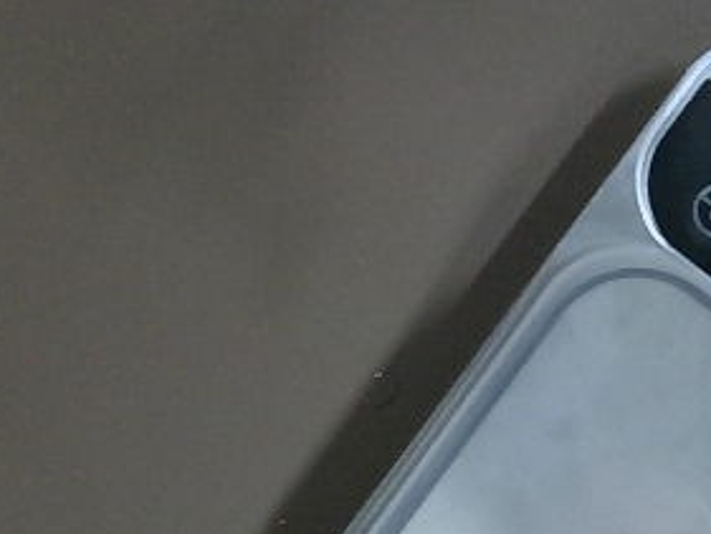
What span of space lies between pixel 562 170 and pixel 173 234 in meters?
0.089

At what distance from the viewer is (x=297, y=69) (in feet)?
0.878

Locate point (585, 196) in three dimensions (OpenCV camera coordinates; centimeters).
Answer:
(5.3, -1.6, 26.7)

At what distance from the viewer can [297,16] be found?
26.7 centimetres

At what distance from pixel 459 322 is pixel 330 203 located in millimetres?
40

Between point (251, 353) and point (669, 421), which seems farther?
point (251, 353)

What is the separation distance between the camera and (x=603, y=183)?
24.5 cm

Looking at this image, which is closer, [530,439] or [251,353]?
[530,439]

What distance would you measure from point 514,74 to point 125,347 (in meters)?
0.107

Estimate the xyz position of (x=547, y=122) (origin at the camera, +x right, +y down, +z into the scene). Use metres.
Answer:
(0.044, -0.033, 0.266)

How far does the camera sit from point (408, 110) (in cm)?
26.7

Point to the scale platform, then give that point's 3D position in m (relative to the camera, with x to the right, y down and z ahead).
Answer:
(537, 527), at (0.037, 0.053, 0.235)

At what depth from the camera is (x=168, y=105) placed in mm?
270

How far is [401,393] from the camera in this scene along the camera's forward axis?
0.271 meters

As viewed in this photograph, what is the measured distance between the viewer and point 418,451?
24.3 cm

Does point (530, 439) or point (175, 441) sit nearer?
point (530, 439)

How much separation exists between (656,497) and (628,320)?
0.037 m

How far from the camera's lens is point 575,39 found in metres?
0.265
